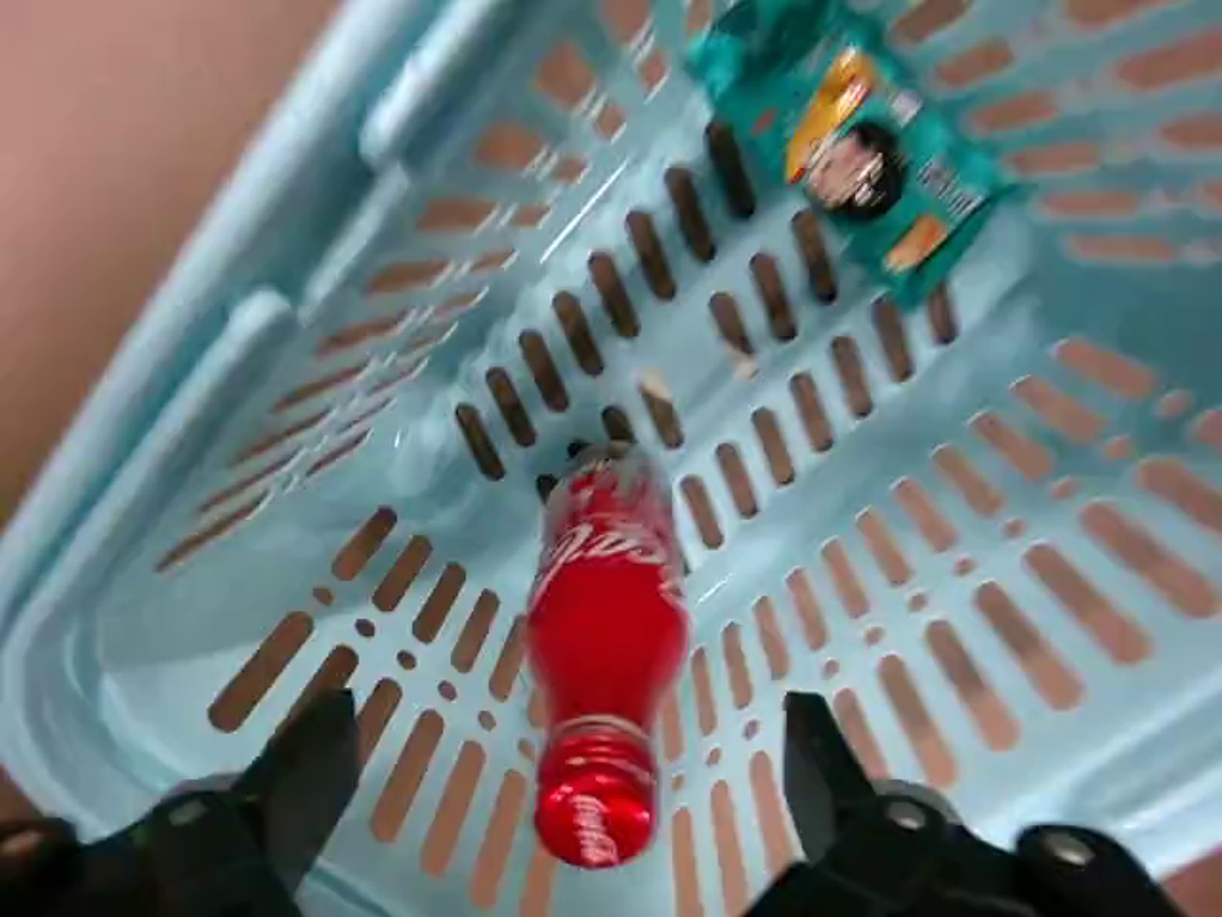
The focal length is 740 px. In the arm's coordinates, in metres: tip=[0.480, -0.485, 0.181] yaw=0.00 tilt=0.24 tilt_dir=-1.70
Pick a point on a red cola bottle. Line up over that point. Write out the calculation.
Red cola bottle: pixel (602, 698)
Going straight down, the gripper lands at: (597, 558)
Offset right in the image ≈ 0.005 m
Offset up in the image ≈ -0.014 m
Image right, in the arm's axes = (cos(yaw), sin(yaw)) = (cos(0.00), sin(0.00)) = (1.000, 0.000)
Image up, in the arm's axes = (-sin(yaw), cos(yaw)) = (0.000, 1.000)
Move = offset right × image right + offset up × image up = 0.005 × (1.000, 0.000) + (-0.014) × (0.000, 1.000) = (0.005, -0.014) m
New position = tip + move = (0.480, -0.485) + (0.005, -0.014) = (0.485, -0.499) m
Distance to move = √(0.005² + (-0.014)²) = 0.015 m
Lined up before the move (within 0.02 m)? 0.015 < 0.02, so yes
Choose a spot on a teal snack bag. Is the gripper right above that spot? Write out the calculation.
Teal snack bag: pixel (850, 134)
Going straight down, the gripper lands at: (597, 558)
Offset right in the image ≈ 0.083 m
Offset up in the image ≈ 0.119 m
Image right, in the arm's axes = (cos(yaw), sin(yaw)) = (cos(0.00), sin(0.00)) = (1.000, 0.000)
Image up, in the arm's axes = (-sin(yaw), cos(yaw)) = (0.000, 1.000)
Move = offset right × image right + offset up × image up = 0.083 × (1.000, 0.000) + 0.119 × (0.000, 1.000) = (0.083, 0.119) m
New position = tip + move = (0.480, -0.485) + (0.083, 0.119) = (0.563, -0.366) m
Distance to move = √(0.083² + 0.119²) = 0.145 m
Lined up (within 0.02 m)? 0.145 ≥ 0.02, so no
